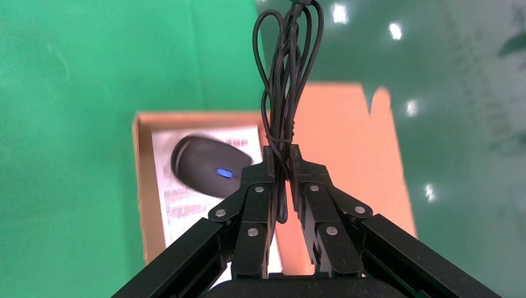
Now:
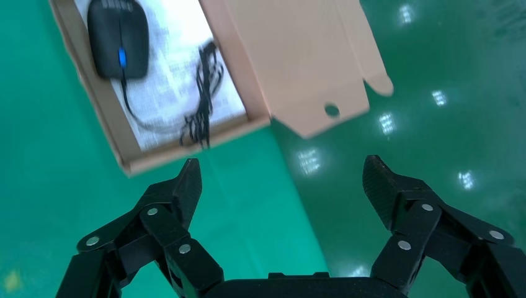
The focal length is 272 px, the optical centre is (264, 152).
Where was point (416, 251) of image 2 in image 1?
on the gripper
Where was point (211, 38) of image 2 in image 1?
hidden
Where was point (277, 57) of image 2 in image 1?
hidden
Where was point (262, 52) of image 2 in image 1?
hidden
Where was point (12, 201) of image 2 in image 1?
out of view
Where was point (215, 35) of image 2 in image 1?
hidden
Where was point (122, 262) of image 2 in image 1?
on the gripper
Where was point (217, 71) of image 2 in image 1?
hidden
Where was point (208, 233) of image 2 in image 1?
out of view
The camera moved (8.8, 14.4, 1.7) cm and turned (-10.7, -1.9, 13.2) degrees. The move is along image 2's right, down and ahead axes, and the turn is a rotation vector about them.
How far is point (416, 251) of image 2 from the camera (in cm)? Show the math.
Match in image 1: it moves with the camera, so can't triangulate
Estimated depth ≈ 8.0 cm
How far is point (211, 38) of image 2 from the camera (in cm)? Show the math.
Match in image 1: hidden, so can't triangulate
Estimated depth ≈ 36.5 cm
